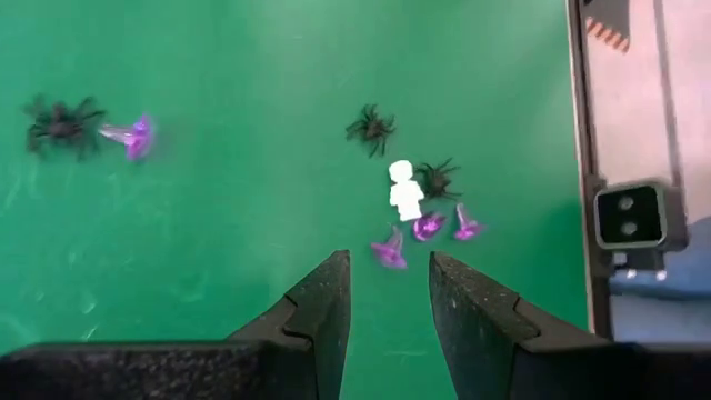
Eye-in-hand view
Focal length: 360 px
Input: Do we move right or left to line up with the black plastic spider seen at (436, 179)?
Output: right
Input: Tell me whether the jaws would still fall short of the black plastic spider seen at (436, 179) once pushed 8.2 inches along their axis. True or false?
Output: false
